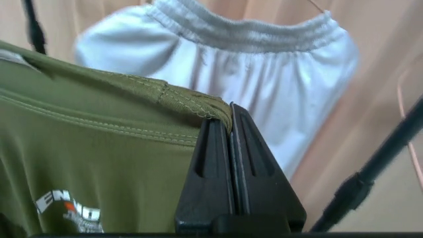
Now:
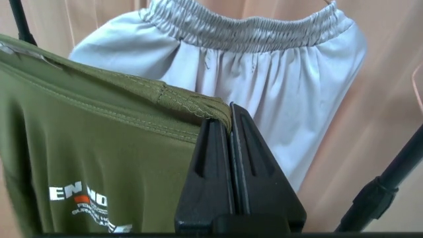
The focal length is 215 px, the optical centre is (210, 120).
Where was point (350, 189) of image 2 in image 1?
[334, 187]
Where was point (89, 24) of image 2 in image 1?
[94, 14]
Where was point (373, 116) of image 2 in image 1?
[359, 119]
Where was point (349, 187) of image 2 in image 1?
[333, 186]
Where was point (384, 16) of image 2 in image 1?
[374, 27]
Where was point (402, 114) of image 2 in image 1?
[386, 120]
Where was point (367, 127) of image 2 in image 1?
[353, 130]
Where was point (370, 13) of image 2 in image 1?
[361, 23]
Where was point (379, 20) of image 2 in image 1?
[368, 30]
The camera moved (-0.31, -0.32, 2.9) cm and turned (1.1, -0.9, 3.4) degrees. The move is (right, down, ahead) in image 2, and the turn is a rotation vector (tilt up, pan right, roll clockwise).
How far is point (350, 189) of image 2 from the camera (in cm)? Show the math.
Match in image 1: (334, 187)
Lens distortion: small
Without the rotation = (334, 187) rotated by (-1.1, 0.9, -3.4) degrees = (343, 185)
Disparity in x = 343 - 350 = -7 px, too small to triangulate
Estimated depth ≈ 64.7 cm
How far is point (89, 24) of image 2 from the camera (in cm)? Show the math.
Match in image 1: (94, 14)
Lens distortion: small
Without the rotation = (94, 14) rotated by (-1.1, 0.9, -3.4) degrees = (93, 27)
Disparity in x = 93 - 89 = 4 px, too small to triangulate
Estimated depth ≈ 65.6 cm
